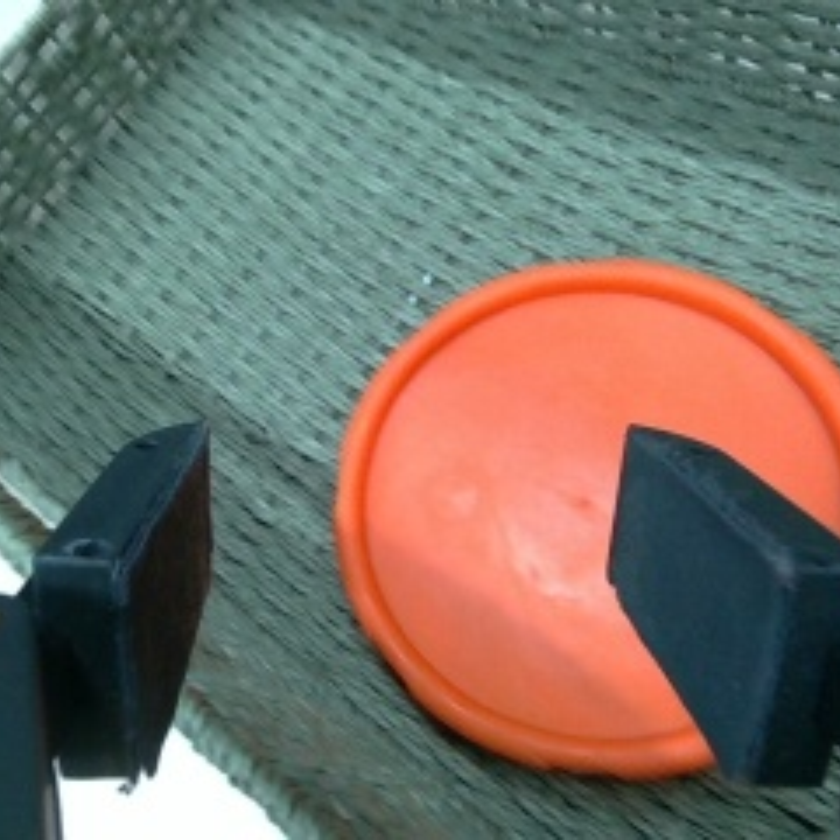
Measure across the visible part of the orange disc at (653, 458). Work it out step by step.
True size ≈ 14.6 cm
Edges: (414, 694), (789, 326)
Size in the image = √((789 − 414)² + (694 − 326)²) = 525 px
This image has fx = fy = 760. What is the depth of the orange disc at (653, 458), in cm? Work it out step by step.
Depth = focal length × true size / size in the image = 760 × 14.6 / 525 = 21.1 cm
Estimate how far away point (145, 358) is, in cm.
31.0
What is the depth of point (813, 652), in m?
0.068
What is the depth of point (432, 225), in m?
0.287
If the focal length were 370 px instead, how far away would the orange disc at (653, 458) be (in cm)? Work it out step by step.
Depth = focal length × true size / size in the image = 370 × 14.6 / 525 = 10.3 cm
